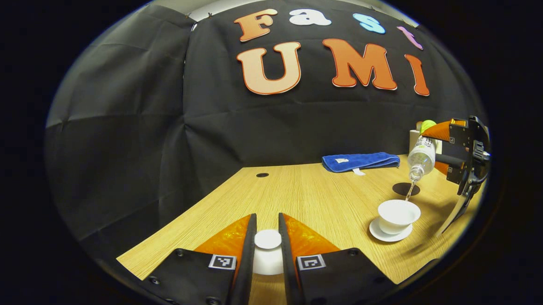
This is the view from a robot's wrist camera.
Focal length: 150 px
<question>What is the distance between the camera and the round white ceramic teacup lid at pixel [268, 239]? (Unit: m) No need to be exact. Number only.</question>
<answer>0.10</answer>
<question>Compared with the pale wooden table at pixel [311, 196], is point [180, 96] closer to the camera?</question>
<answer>No</answer>
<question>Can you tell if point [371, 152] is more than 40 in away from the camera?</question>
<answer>No</answer>
